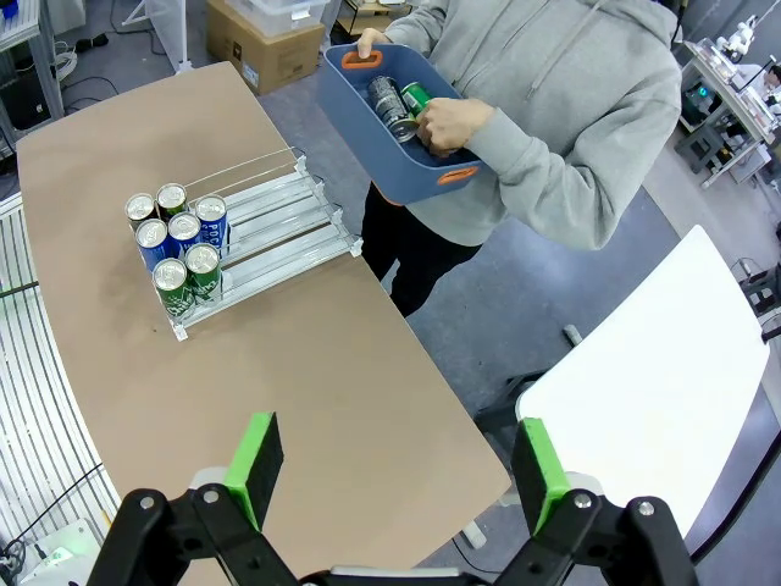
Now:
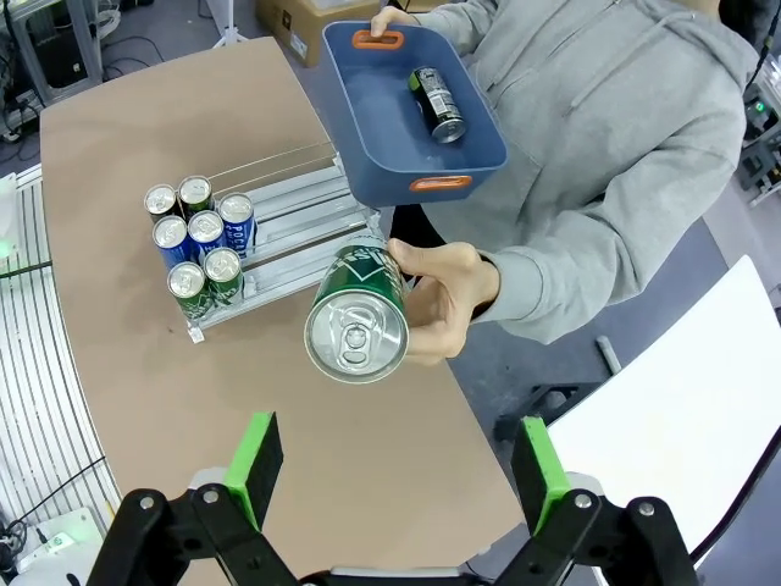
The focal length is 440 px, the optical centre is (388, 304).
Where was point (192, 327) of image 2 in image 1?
[175, 325]
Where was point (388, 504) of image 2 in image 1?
[379, 479]
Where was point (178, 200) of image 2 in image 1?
[157, 207]
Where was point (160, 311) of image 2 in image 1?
[144, 314]
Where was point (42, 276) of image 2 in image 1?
[25, 298]
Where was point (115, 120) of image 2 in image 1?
[88, 145]
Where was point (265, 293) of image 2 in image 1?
[242, 289]
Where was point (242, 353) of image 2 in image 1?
[225, 346]
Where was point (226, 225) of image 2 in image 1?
[202, 224]
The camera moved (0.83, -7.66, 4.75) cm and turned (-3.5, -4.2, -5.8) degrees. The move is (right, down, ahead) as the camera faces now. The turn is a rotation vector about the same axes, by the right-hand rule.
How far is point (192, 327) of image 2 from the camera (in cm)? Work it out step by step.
Same point in image 1: (175, 325)
Lens distortion: too large to triangulate
Depth by eye ≈ 65.7 cm
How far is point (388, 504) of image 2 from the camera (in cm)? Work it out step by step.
Same point in image 1: (379, 479)
Lens distortion: too large to triangulate
Depth by eye ≈ 65.8 cm
